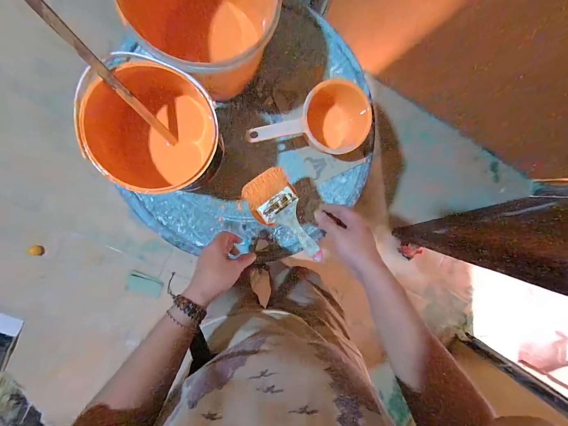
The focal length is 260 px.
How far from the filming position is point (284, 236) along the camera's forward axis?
0.591 meters

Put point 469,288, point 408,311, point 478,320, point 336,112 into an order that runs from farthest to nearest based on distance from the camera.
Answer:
point 478,320 > point 469,288 > point 336,112 > point 408,311

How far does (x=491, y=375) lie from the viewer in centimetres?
117.1

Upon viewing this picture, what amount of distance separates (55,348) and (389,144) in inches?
64.23

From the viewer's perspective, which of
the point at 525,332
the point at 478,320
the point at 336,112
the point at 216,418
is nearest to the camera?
the point at 216,418

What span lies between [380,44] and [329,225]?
97.7cm

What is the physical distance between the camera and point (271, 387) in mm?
265

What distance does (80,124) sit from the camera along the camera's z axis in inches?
14.11

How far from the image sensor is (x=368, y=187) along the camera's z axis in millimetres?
1336

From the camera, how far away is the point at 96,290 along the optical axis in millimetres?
1055

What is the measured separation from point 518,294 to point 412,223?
927 millimetres

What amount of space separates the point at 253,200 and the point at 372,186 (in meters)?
1.018

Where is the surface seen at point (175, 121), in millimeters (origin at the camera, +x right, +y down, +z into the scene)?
(-190, -161, 462)

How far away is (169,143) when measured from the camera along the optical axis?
0.456 metres

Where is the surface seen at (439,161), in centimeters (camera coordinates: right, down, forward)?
(71.6, -23.6, 121.1)

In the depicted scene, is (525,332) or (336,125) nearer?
(336,125)

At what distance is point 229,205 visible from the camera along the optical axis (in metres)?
0.572

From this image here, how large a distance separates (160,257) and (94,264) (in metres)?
0.243

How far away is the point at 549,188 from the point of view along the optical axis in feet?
2.945

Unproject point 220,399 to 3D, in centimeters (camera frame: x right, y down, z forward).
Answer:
(-6.0, 17.7, 25.0)

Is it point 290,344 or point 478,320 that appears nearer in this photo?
point 290,344

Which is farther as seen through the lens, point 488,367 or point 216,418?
point 488,367

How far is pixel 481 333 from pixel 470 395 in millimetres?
1918
